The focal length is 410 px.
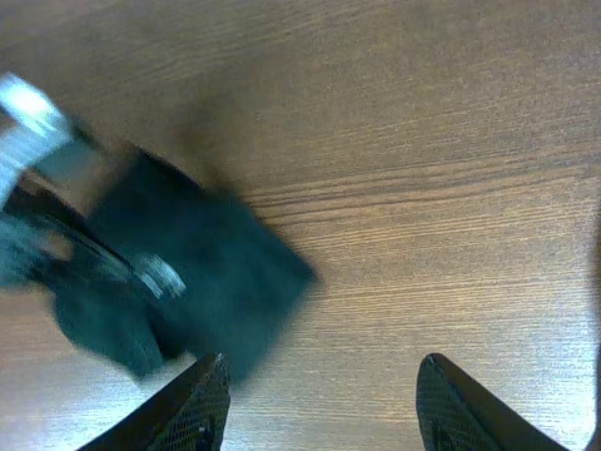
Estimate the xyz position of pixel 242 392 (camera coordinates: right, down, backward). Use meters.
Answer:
(-0.055, 0.158, -0.387)

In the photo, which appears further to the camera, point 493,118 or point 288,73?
point 288,73

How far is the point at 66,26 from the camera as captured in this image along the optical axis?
0.49 metres

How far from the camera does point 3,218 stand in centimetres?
26.4

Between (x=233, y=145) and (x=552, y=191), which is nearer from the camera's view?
(x=552, y=191)

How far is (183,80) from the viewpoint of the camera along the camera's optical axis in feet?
1.40

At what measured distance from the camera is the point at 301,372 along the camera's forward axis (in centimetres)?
36.8

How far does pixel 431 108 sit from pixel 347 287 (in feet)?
0.56

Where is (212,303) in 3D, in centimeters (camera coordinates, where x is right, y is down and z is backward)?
(-8.0, 7.1, -37.5)

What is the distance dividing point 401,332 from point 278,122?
22.1cm

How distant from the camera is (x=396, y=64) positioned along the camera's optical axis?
0.35 m

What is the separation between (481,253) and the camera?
319mm

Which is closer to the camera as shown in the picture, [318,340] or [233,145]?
[318,340]

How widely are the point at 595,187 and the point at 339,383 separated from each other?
0.26 metres

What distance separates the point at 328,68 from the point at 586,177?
233 mm

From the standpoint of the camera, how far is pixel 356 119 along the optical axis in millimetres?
361

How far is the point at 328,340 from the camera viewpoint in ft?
1.18
